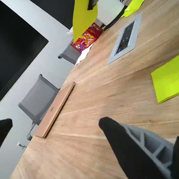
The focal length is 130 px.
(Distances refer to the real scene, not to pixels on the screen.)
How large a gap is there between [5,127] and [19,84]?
2.44m

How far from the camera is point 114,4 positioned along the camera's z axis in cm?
77.3

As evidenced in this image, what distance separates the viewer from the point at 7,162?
6.262 ft

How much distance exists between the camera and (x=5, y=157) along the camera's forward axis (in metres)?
1.91

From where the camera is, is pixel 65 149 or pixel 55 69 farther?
pixel 55 69

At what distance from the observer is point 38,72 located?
2406mm

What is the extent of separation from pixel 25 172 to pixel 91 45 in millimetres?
861

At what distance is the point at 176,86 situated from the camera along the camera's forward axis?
0.21 m

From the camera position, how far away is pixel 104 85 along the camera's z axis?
0.41 metres

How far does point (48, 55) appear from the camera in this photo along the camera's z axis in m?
2.48

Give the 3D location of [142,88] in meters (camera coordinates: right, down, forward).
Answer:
(0.102, -0.001, 0.272)

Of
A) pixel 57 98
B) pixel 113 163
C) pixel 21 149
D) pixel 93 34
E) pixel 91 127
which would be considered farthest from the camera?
pixel 21 149

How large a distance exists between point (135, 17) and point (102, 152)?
0.55 metres

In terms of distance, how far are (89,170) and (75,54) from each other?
1.01 metres

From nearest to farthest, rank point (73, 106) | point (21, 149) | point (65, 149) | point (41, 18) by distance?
point (65, 149), point (73, 106), point (21, 149), point (41, 18)

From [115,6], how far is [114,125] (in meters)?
0.86

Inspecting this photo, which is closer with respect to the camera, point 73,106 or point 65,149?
point 65,149

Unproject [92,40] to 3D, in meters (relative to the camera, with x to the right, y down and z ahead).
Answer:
(0.030, -0.349, 0.958)

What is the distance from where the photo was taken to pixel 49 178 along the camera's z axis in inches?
12.07

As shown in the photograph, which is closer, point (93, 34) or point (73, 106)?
point (73, 106)

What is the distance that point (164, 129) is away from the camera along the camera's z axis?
18.6cm

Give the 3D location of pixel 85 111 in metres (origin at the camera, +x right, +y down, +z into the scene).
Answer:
(-0.010, 0.065, 0.403)

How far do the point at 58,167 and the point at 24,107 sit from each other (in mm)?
1174
